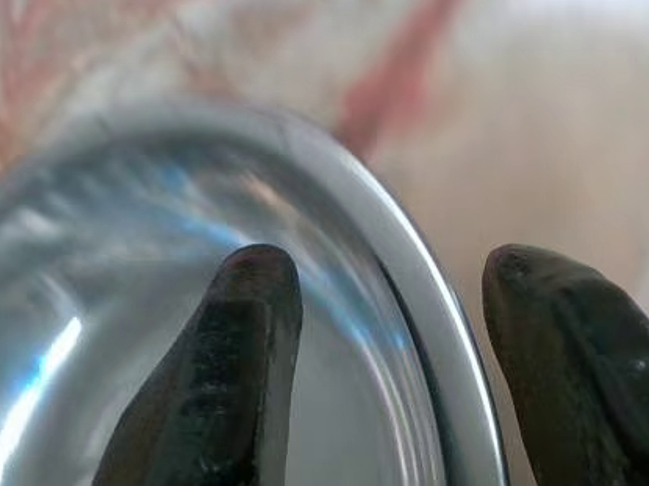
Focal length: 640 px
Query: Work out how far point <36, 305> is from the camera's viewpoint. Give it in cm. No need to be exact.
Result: It's roughly 18 cm from the lens.
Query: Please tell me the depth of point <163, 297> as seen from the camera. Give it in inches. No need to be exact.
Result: The camera is 7 in from point <163, 297>.
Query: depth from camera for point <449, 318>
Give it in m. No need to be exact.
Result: Roughly 0.09 m from the viewpoint.
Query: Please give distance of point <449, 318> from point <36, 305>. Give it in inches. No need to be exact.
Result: Somewhere around 5 in.
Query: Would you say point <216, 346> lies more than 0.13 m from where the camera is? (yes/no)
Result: No.
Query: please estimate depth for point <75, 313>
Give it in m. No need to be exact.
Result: The camera is 0.18 m from point <75, 313>.
